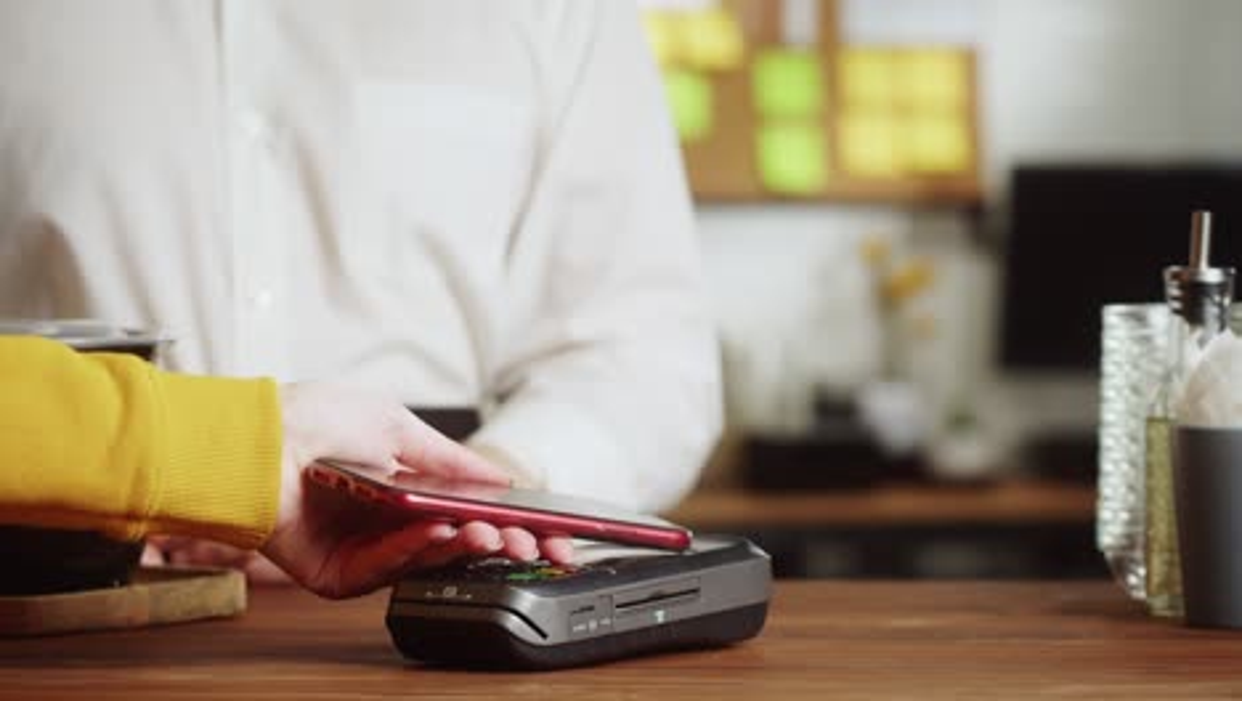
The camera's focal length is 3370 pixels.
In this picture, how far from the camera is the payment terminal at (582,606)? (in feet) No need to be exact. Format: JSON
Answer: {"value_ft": 4}
